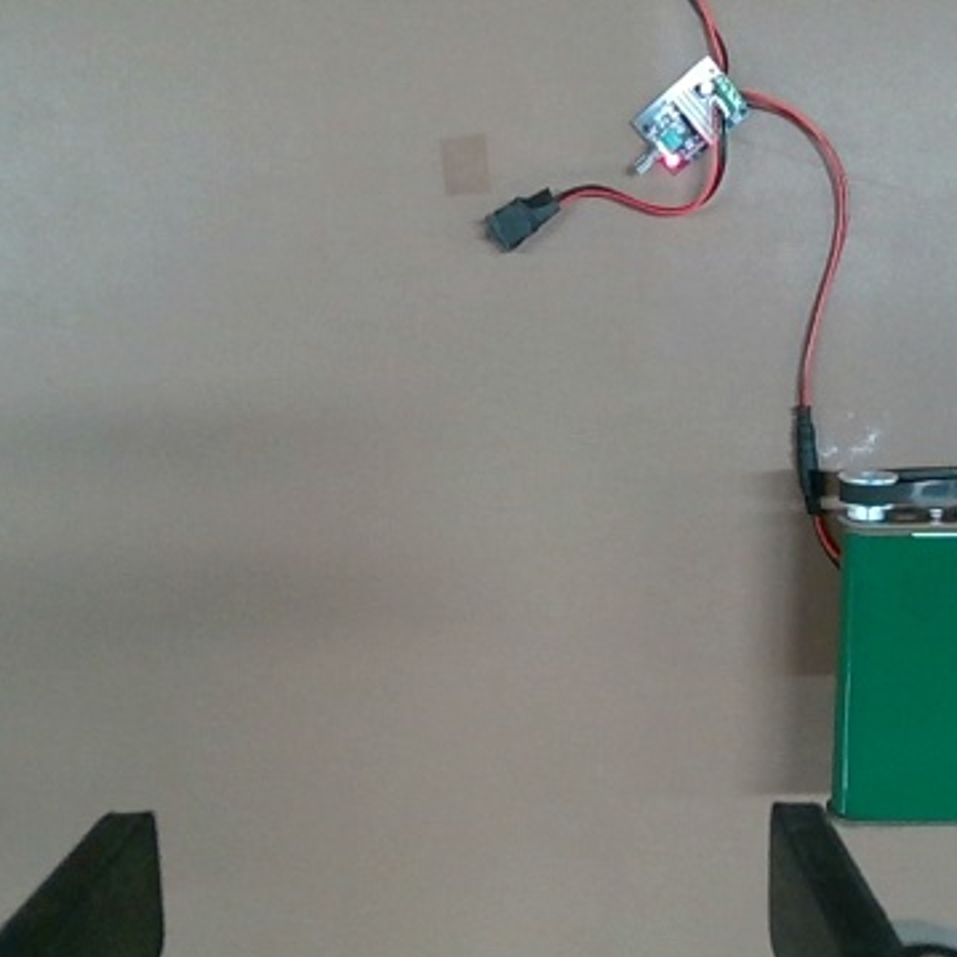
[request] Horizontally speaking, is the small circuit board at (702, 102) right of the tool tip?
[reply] Yes
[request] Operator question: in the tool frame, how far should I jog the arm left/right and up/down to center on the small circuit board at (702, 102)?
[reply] You'd move 0.09 meters right and 0.20 meters up.
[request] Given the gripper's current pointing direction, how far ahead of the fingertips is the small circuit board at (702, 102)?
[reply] 0.38 meters or so.
